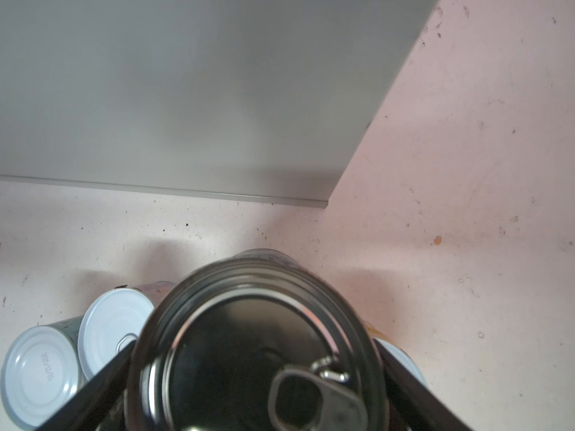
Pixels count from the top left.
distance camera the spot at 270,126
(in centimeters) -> Approximately 10 centimeters.
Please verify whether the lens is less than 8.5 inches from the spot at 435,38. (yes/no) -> No.
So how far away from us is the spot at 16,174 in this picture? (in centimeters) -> The camera is 24 centimeters from the spot at 16,174.
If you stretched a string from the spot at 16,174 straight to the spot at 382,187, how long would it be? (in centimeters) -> Somewhere around 40 centimeters.
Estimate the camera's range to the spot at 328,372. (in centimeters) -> Looks like 8 centimeters.
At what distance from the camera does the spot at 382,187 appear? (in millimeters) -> 247 millimeters.
